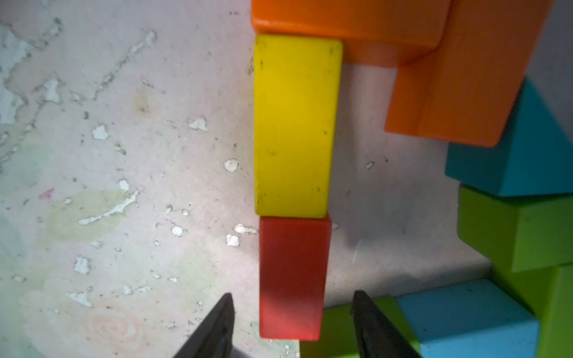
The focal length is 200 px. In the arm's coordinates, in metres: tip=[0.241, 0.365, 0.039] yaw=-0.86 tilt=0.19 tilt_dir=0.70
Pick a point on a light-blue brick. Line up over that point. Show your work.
Light-blue brick: pixel (465, 316)
Where the gripper would land: (288, 297)
Offset right in the picture ≈ 0.093 m
Offset up in the picture ≈ -0.017 m
Picture right, in the arm's axes = (cos(yaw), sin(yaw)) = (cos(-0.86), sin(-0.86)) = (0.652, -0.758)
Picture up, in the arm's axes = (-sin(yaw), cos(yaw)) = (0.758, 0.652)
Move = offset right · picture right + offset up · picture up = 0.093 · (0.652, -0.758) + (-0.017) · (0.758, 0.652) = (0.048, -0.082) m
Target = tip + move = (0.241, 0.365) + (0.048, -0.082) = (0.289, 0.283) m
Distance to move = √(0.048² + (-0.082)²) = 0.095 m
Already lined up (within 0.02 m)? 0.095 ≥ 0.02, so no
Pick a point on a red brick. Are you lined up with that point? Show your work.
Red brick: pixel (292, 279)
Where the gripper would land: (288, 297)
Offset right in the picture ≈ 0.001 m
Offset up in the picture ≈ 0.014 m
Picture right, in the arm's axes = (cos(yaw), sin(yaw)) = (cos(-0.86), sin(-0.86)) = (0.652, -0.758)
Picture up, in the arm's axes = (-sin(yaw), cos(yaw)) = (0.758, 0.652)
Move = offset right · picture right + offset up · picture up = 0.001 · (0.652, -0.758) + 0.014 · (0.758, 0.652) = (0.011, 0.008) m
Target = tip + move = (0.241, 0.365) + (0.011, 0.008) = (0.252, 0.373) m
Distance to move = √(0.011² + 0.008²) = 0.014 m
Lined up (within 0.02 m)? 0.014 < 0.02, so yes
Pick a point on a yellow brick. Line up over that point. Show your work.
Yellow brick: pixel (295, 123)
Where the gripper would land: (288, 297)
Offset right in the picture ≈ 0.002 m
Offset up in the picture ≈ 0.074 m
Picture right, in the arm's axes = (cos(yaw), sin(yaw)) = (cos(-0.86), sin(-0.86)) = (0.652, -0.758)
Picture up, in the arm's axes = (-sin(yaw), cos(yaw)) = (0.758, 0.652)
Move = offset right · picture right + offset up · picture up = 0.002 · (0.652, -0.758) + 0.074 · (0.758, 0.652) = (0.057, 0.047) m
Target = tip + move = (0.241, 0.365) + (0.057, 0.047) = (0.298, 0.412) m
Distance to move = √(0.057² + 0.047²) = 0.074 m
Already lined up (within 0.02 m)? 0.074 ≥ 0.02, so no
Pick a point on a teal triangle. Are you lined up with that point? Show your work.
Teal triangle: pixel (511, 154)
Where the gripper would land: (288, 297)
Offset right in the picture ≈ 0.080 m
Offset up in the picture ≈ 0.065 m
Picture right, in the arm's axes = (cos(yaw), sin(yaw)) = (cos(-0.86), sin(-0.86)) = (0.652, -0.758)
Picture up, in the arm's axes = (-sin(yaw), cos(yaw)) = (0.758, 0.652)
Move = offset right · picture right + offset up · picture up = 0.080 · (0.652, -0.758) + 0.065 · (0.758, 0.652) = (0.101, -0.018) m
Target = tip + move = (0.241, 0.365) + (0.101, -0.018) = (0.342, 0.347) m
Distance to move = √(0.101² + (-0.018)²) = 0.103 m
Lined up (within 0.02 m)? 0.103 ≥ 0.02, so no
